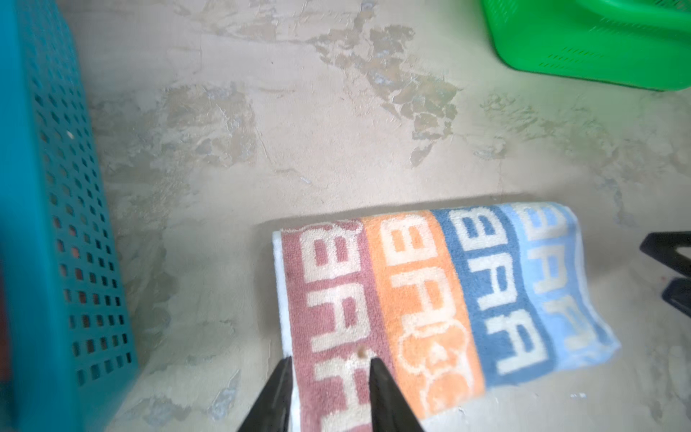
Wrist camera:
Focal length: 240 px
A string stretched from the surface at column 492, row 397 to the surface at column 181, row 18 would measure 17 inches.
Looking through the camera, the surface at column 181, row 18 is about 9 inches away.
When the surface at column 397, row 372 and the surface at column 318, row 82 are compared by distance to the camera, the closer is the surface at column 397, row 372.
